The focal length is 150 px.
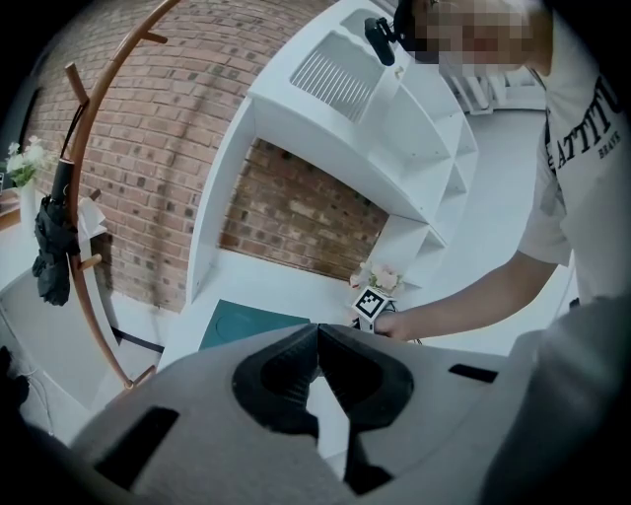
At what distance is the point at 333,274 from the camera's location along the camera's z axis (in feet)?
2.74

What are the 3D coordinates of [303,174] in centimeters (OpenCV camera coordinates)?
(-5.0, -32.8, 57.6)

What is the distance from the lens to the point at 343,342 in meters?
0.08

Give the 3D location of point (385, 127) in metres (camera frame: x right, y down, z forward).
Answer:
(0.300, -0.539, 0.494)

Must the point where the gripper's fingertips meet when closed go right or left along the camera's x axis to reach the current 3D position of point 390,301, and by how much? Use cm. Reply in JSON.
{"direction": "right", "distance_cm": 16.6}

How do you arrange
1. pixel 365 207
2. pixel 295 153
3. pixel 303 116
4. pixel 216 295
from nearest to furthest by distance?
pixel 303 116, pixel 216 295, pixel 295 153, pixel 365 207

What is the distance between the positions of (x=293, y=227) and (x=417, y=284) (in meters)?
0.68

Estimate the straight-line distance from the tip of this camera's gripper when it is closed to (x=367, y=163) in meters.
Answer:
0.38

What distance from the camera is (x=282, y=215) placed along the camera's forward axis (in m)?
0.62

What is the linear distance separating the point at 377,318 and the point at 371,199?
52.1 cm

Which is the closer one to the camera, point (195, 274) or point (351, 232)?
point (195, 274)

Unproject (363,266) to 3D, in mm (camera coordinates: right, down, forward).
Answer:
(215, 61, 646)

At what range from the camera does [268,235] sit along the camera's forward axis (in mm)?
628

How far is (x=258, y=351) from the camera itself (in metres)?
0.07

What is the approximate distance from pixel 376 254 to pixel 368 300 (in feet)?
1.48

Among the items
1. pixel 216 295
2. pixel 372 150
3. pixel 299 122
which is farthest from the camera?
pixel 372 150

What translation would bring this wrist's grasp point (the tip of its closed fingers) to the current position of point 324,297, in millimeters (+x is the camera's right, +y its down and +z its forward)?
(37, 153, 565)

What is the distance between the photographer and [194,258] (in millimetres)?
285

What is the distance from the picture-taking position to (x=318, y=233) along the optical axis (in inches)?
27.83

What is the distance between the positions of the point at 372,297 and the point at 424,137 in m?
0.65

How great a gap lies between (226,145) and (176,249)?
1.760 feet

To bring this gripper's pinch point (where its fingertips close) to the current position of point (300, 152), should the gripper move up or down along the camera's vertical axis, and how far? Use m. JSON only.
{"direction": "up", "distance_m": 0.391}

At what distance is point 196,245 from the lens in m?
0.28

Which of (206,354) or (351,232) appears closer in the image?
(206,354)

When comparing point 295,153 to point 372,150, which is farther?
point 372,150

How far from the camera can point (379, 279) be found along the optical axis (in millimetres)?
516

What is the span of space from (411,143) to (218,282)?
0.96 metres
